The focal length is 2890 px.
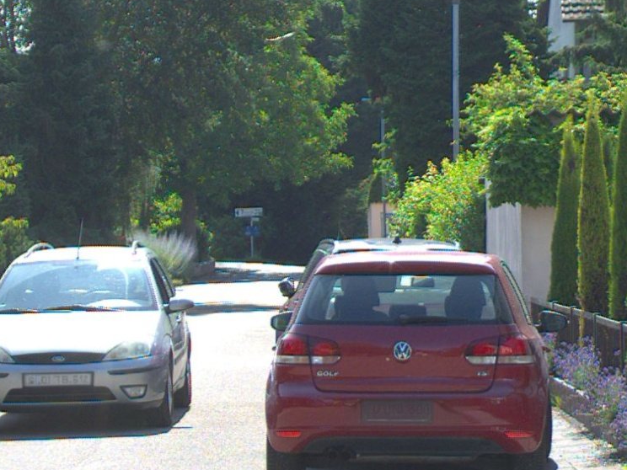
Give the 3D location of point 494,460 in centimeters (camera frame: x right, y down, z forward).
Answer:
(108, 134, 1725)

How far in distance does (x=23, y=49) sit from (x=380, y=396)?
149ft

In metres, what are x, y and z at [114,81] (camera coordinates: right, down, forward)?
(-4.32, -3.33, 62.81)

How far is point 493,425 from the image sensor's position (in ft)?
56.1

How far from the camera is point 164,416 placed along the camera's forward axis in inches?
978

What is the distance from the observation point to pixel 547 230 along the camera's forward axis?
2936 cm

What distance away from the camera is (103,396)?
23.5 meters

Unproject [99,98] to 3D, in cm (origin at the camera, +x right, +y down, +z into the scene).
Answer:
(-466, -296, 6307)

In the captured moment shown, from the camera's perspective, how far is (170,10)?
6577 cm

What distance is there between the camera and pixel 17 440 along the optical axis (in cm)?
2248

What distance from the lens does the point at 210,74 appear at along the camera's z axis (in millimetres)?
68408

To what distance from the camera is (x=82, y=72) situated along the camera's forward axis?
63057 millimetres

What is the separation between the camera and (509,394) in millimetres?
17147
